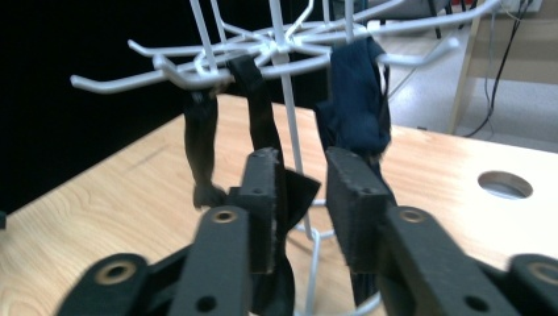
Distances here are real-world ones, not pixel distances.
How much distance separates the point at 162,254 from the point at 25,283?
0.494ft

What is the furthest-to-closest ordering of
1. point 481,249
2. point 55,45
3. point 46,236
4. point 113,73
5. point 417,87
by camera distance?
1. point 417,87
2. point 113,73
3. point 55,45
4. point 46,236
5. point 481,249

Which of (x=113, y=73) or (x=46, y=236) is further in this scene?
(x=113, y=73)

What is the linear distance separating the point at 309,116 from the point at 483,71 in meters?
1.112

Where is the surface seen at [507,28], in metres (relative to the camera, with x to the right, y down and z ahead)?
(0.857, -0.485, 1.064)

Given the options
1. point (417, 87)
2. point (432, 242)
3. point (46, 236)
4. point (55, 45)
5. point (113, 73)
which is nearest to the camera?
point (432, 242)

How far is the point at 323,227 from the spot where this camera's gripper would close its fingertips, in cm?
21.0

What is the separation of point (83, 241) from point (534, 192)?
51.6cm

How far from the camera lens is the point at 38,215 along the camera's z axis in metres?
0.404

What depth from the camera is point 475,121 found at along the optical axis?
59.59 inches

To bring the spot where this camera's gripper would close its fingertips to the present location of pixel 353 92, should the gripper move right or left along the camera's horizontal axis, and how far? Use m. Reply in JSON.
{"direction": "right", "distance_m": 0.025}

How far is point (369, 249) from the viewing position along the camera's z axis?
0.079 meters

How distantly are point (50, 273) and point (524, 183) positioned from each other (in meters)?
0.536

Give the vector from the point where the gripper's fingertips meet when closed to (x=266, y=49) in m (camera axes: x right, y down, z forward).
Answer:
(-0.016, -0.068, 0.049)

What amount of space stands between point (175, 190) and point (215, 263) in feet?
1.210

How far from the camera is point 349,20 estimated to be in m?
0.146

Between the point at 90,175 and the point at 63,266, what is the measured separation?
0.186 meters

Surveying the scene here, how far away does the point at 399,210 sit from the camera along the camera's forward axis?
72 mm

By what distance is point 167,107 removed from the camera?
3.750 ft

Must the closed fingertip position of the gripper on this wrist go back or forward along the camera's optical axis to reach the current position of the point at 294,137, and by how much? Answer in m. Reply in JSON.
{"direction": "forward", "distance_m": 0.088}

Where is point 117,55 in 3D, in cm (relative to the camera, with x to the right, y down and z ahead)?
(-54.4, -34.5, 96.3)

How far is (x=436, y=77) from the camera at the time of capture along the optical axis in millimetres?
2088

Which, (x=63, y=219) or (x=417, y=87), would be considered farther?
(x=417, y=87)

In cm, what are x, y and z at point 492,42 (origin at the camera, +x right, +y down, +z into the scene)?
(84.7, -45.4, 112.1)

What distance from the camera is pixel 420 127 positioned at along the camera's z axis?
62.57 inches

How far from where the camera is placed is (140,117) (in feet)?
3.497

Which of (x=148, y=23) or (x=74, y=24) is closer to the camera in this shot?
(x=74, y=24)
